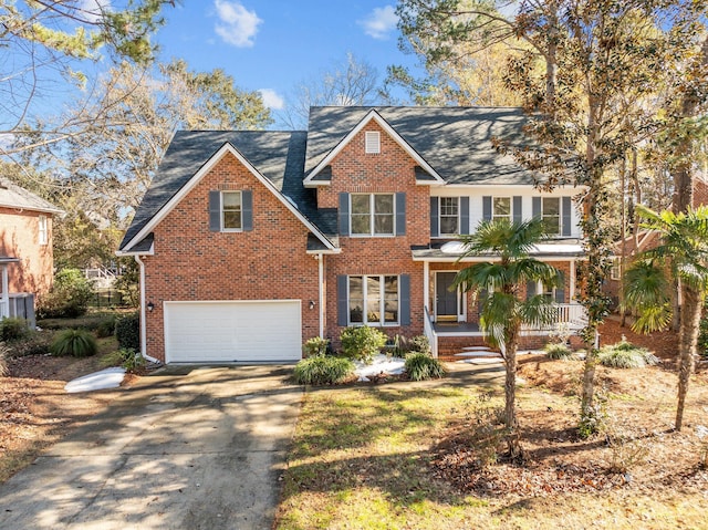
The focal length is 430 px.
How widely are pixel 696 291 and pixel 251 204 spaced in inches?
439

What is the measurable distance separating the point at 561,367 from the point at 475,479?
7.07 metres

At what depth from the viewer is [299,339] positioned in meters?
14.0

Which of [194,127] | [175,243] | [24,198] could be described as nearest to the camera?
[175,243]

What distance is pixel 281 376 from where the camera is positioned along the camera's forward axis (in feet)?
39.8

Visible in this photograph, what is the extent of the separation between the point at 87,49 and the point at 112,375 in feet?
27.3

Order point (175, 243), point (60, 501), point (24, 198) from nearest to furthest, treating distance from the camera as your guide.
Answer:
point (60, 501) → point (175, 243) → point (24, 198)

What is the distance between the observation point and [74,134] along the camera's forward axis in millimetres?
10180

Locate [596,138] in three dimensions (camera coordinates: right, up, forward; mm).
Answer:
(4443, 2308, 7949)

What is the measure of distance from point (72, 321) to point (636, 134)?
77.0ft

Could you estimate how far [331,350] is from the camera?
14.2m

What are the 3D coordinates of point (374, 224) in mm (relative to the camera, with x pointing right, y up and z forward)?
(701, 1402, 14883)

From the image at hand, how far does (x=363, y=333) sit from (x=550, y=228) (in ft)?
26.3

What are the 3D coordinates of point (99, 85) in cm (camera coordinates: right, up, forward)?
(-794, 558, 1353)

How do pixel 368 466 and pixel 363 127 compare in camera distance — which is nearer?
pixel 368 466

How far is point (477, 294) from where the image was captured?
7.61m

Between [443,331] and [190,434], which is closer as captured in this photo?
[190,434]

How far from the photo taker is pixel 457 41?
19.8 metres

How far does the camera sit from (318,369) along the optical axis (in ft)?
38.0

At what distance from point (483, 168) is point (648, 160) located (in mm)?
8056

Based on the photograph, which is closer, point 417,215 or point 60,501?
point 60,501

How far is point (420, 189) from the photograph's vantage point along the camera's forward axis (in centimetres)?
1481

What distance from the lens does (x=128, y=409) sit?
32.0 feet
